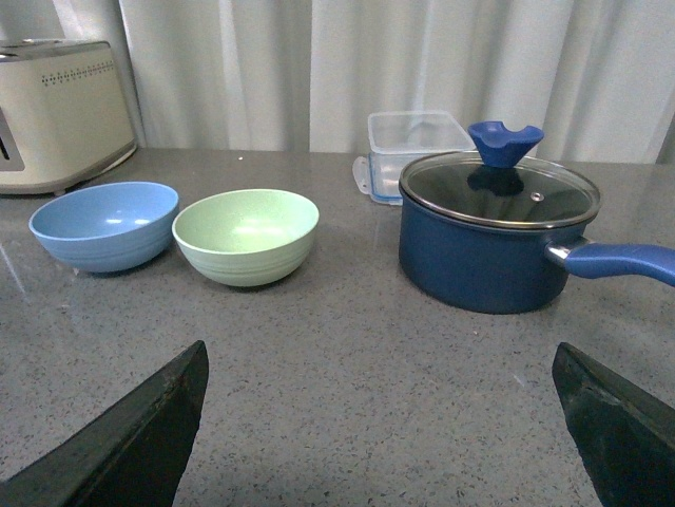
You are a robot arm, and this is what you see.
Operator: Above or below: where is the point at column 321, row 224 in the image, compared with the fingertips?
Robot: In the image, the point at column 321, row 224 is above the fingertips.
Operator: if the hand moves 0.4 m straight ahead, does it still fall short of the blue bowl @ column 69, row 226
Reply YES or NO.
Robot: NO
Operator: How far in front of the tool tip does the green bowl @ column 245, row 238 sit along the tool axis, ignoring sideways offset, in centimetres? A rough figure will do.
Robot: 31 cm forward.
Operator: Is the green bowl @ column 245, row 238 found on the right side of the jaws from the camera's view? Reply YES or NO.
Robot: NO
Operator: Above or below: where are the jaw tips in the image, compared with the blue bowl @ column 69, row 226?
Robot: The jaw tips appear below the blue bowl @ column 69, row 226 in the image.
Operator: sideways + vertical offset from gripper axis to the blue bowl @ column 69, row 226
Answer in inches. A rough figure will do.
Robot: Move 11 in left and 4 in down.
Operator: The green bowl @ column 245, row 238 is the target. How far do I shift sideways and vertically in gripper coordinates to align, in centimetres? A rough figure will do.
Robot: Go 11 cm left and 13 cm down.
